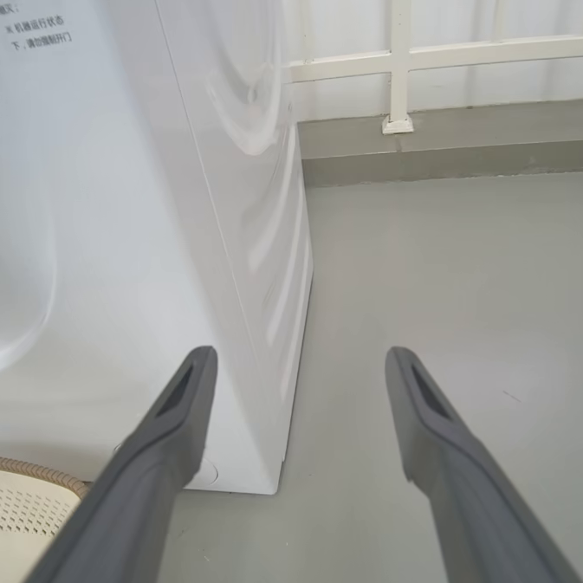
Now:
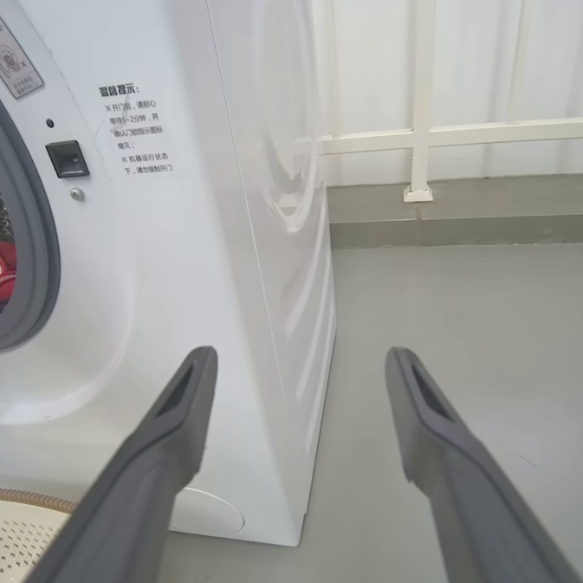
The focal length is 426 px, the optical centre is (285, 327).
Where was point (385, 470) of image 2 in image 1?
[366, 413]
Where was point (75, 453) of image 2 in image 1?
[26, 411]
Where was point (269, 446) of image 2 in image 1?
[235, 392]
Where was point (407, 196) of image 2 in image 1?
[386, 127]
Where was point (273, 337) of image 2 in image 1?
[232, 270]
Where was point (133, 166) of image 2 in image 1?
[22, 38]
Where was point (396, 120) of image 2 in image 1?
[373, 42]
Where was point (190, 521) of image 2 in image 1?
hidden
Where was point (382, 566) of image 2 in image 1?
[364, 509]
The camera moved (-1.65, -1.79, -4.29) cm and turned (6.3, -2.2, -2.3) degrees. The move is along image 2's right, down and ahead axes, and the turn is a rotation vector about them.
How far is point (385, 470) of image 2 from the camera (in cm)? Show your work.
In image 1: (366, 413)
Lens distortion: small
Corrected for the turn = (366, 413) rotated by (-6.3, 2.2, 2.3) degrees = (381, 468)
Parallax in x = 381 - 385 = -4 px, too small to triangulate
Depth: about 59.2 cm
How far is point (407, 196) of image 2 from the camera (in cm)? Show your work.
In image 1: (386, 127)
Lens distortion: small
Corrected for the turn = (386, 127) rotated by (-6.3, 2.2, 2.3) degrees = (405, 184)
Parallax in y = 184 - 196 = -12 px
Pixels from centre = 184 - 327 = -143 px
Depth = (focal length * move down - pixels from centre * move ahead) / parallax = (426 * (-1.79) - (-143) * (-4.29)) / (-12) = (-762.54 - 613.47) / (-12) = -1376.01 / (-12) = 114.7 cm
